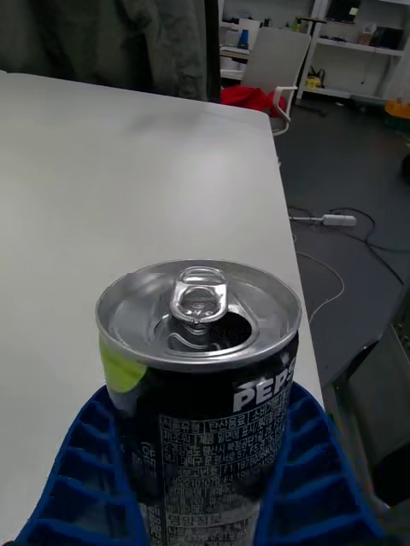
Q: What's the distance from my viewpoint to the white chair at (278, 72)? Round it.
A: 7 feet.
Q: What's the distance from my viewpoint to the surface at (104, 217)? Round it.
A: 1 foot.
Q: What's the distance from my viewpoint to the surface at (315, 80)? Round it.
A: 15 feet.
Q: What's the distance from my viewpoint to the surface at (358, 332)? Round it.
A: 5 feet.
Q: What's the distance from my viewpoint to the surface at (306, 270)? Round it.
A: 6 feet.
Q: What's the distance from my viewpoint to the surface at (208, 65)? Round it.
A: 3 feet.
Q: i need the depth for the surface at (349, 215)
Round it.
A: 7 feet.
